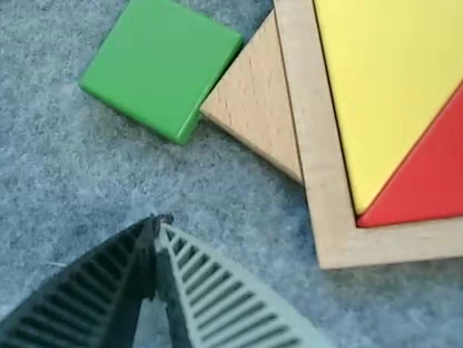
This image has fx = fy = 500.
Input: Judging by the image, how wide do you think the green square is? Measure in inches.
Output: 1.4 inches
